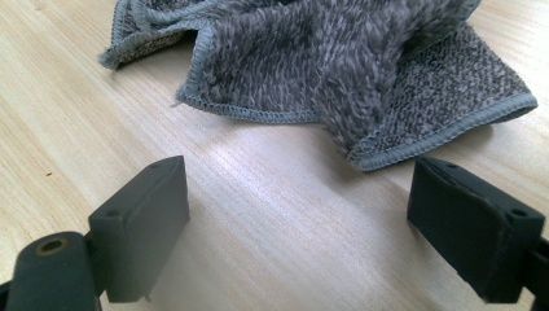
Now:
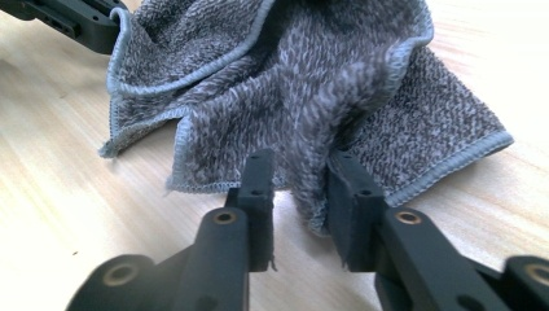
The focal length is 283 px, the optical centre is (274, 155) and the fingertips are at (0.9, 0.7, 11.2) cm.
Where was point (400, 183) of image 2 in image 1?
[424, 132]
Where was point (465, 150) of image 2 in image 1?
[493, 106]
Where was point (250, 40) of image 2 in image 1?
out of view
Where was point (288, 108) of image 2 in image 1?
[320, 38]
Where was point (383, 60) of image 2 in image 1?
out of view
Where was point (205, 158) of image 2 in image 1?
[223, 73]
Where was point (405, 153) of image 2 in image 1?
[430, 105]
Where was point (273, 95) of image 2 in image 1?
[300, 27]
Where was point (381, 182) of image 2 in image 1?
[404, 129]
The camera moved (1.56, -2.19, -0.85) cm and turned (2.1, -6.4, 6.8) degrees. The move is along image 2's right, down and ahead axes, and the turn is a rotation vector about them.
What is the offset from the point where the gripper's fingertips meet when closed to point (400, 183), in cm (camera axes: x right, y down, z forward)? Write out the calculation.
In image 1: (424, 132)
Lens distortion: small
Without the rotation = (424, 132) rotated by (-2.1, 6.4, -6.8) degrees = (463, 120)
Disparity in x = 463 - 400 = 63 px
Pixels from centre = 463 - 274 = 189 px
Depth = (focal length * move right - pixels from centre * move ahead) / disparity = (283 * 1.56 - 189 * (-0.85)) / 63 = (441.48 - (-160.65)) / 63 = 602.13 / 63 = 9.6 cm
Right of the camera = (x - centre x) * depth / focal length = (400 - 274) * 9.6 / 283 = 4.3 cm
Down from the camera = (y - centre y) * depth / focal length = (183 - 155) * 9.6 / 283 = 0.9 cm
From the fingertips = (right, down, depth) - fingertips = (4.3, 0.9, 9.6) - (0.9, 0.7, 11.2) = (3.4, 0.2, -1.6) cm
If I closed now, would that point be between the fingertips? maybe
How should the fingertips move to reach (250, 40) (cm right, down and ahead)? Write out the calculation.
In image 1: out of view, so can't triangulate
Depth by eye ≈ 15.3 cm
Right of the camera = (x - centre x) * depth / focal length = (250 - 274) * 15.3 / 283 = -1.3 cm
Down from the camera = (y - centre y) * depth / focal length = (40 - 155) * 15.3 / 283 = -6.2 cm
From the fingertips = (right, down, depth) - fingertips = (-1.3, -6.2, 15.3) - (0.9, 0.7, 11.2) = (-2.2, -6.9, 4.1) cm
If I closed now, would that point be between the fingertips? no
